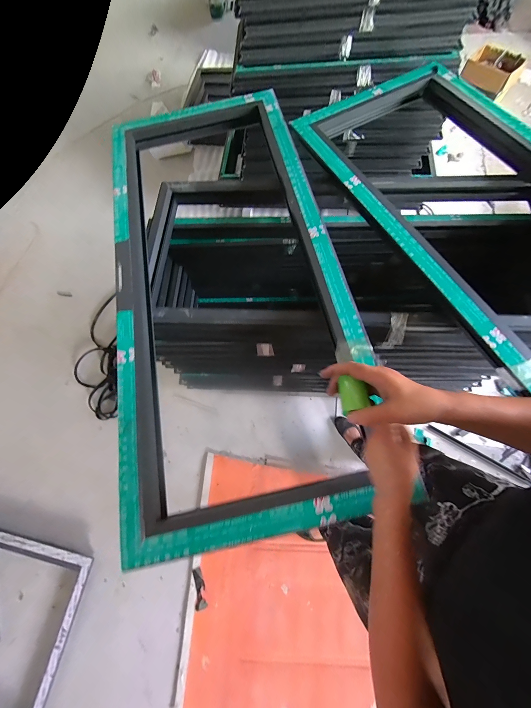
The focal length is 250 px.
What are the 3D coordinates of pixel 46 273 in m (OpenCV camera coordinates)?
(-1.569, -0.573, 1.794)

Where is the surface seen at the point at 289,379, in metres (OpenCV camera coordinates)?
(0.116, 0.122, 1.192)

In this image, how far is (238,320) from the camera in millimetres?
677

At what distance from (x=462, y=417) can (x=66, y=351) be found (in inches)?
74.32

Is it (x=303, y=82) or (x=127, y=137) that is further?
(x=303, y=82)

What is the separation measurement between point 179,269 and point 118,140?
443 millimetres

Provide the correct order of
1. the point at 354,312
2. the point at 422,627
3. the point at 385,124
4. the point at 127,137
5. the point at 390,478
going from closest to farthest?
the point at 422,627 → the point at 390,478 → the point at 354,312 → the point at 127,137 → the point at 385,124

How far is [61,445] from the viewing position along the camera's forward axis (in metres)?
1.30

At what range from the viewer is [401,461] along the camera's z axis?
36.8 cm

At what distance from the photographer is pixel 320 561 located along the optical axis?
3.688ft

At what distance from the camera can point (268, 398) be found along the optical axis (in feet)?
4.59

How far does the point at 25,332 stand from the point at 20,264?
2.190 ft

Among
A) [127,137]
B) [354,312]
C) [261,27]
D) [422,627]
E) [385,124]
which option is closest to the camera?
[422,627]

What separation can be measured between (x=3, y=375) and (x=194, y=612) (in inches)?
63.09

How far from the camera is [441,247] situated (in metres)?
0.90

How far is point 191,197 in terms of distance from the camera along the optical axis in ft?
2.99

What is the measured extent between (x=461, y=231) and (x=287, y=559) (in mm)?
1480

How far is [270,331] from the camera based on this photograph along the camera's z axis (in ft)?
2.39

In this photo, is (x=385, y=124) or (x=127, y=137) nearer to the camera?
(x=127, y=137)

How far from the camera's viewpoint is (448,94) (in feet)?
2.76

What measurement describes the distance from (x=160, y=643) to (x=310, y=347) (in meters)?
1.46

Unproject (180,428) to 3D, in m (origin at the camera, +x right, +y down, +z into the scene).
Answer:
(-0.490, 0.428, 1.446)

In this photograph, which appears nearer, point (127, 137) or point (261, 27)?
point (127, 137)
